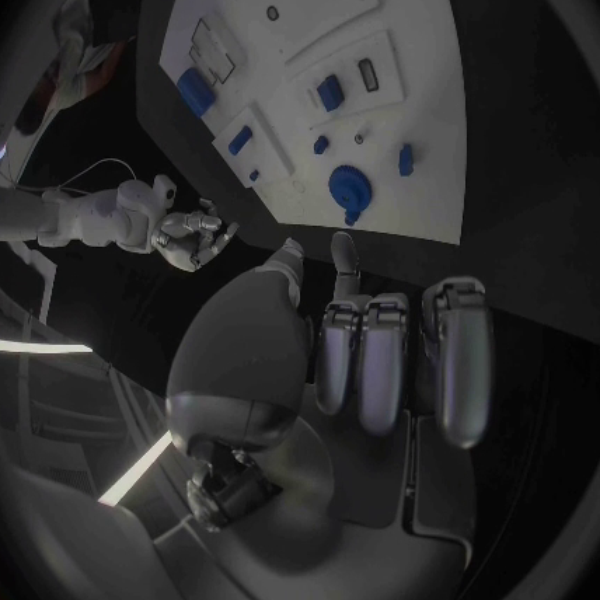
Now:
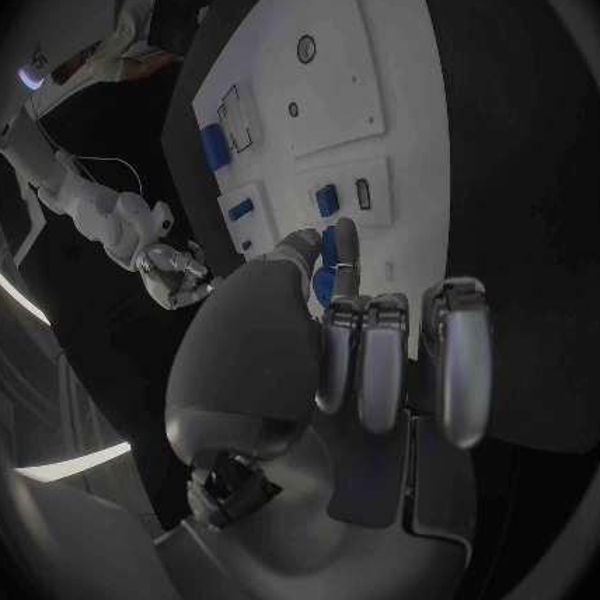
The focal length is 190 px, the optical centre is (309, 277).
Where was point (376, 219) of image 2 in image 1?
[386, 98]
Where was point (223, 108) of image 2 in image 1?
[195, 48]
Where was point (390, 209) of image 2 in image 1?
[400, 84]
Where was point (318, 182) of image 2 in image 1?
[317, 78]
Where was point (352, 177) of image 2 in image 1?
[353, 60]
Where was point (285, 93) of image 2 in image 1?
[259, 1]
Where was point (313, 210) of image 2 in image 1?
[317, 111]
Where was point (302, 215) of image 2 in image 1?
[306, 120]
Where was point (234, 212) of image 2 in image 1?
[234, 145]
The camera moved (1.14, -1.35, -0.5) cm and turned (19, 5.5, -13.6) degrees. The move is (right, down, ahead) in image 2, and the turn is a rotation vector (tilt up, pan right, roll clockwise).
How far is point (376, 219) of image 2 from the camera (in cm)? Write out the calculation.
Same point in image 1: (386, 98)
Lens distortion: too large to triangulate
Estimated depth ~ 17.2 cm
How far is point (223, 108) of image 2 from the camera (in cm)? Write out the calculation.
Same point in image 1: (195, 48)
Lens distortion: too large to triangulate
Estimated depth ~ 21.2 cm
